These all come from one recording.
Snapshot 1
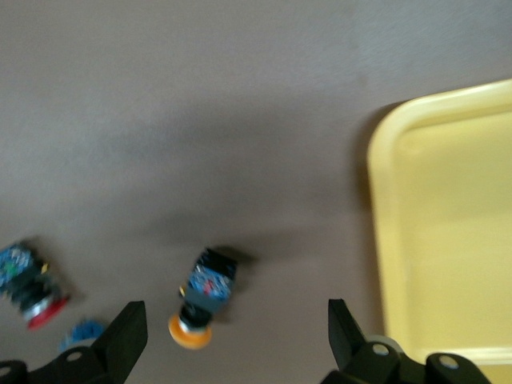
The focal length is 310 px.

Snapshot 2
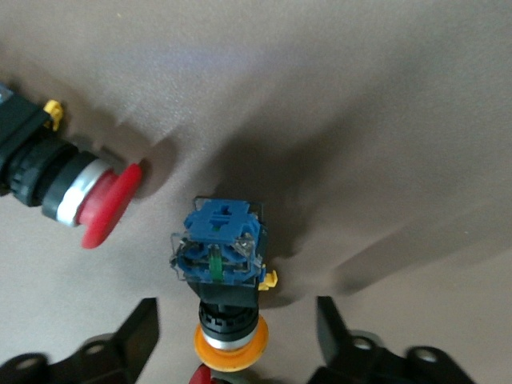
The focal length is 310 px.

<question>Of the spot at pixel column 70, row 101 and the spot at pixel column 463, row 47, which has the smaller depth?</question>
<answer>spot at pixel column 463, row 47</answer>
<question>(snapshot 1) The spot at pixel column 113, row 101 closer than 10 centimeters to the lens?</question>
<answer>No.</answer>
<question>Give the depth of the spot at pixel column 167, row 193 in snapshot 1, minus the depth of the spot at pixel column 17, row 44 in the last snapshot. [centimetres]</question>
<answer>15.1</answer>
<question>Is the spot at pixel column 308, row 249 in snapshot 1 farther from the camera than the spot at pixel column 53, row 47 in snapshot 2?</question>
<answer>Yes.</answer>
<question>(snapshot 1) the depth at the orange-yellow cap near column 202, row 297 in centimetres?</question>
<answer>25.9</answer>
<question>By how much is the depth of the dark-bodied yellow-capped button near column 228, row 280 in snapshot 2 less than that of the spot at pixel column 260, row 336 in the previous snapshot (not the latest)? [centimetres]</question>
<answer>17.5</answer>
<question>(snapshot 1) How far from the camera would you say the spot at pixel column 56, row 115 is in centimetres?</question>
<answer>25.9</answer>
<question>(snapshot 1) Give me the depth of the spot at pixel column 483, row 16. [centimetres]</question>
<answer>19.6</answer>
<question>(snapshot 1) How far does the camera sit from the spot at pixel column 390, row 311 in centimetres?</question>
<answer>24.0</answer>
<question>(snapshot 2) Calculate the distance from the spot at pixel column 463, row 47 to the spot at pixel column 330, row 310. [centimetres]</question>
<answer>10.9</answer>
